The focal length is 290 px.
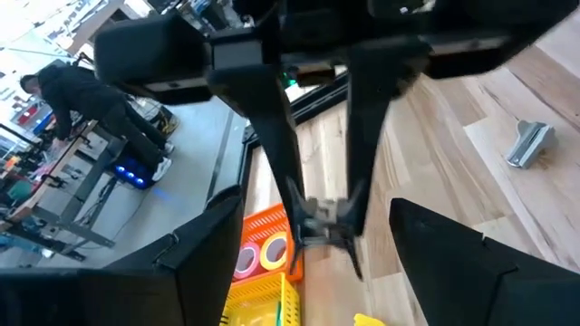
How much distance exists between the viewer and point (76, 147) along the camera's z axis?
309.1 centimetres

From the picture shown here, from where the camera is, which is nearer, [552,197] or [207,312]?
[207,312]

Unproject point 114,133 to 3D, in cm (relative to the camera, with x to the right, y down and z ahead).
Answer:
(-200.1, -36.2, 328.7)

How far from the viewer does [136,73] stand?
12.1cm

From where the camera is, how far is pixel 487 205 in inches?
13.10

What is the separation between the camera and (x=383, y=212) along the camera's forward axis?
406 mm

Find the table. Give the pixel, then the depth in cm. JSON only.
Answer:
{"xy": [412, 172], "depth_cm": 41.7}

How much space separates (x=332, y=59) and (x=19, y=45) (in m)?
5.174

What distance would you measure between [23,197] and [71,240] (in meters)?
0.648

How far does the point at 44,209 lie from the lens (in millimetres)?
2655

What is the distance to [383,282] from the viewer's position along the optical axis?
34.9 cm

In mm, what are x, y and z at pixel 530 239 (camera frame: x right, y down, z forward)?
(237, 74, 289)

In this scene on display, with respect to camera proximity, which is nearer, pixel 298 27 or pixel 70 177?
pixel 298 27

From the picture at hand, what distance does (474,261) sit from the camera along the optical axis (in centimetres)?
6.4

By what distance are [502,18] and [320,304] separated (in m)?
0.363

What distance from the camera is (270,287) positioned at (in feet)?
1.313

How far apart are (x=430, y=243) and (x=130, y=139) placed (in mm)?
3760

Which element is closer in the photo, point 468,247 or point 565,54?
point 468,247
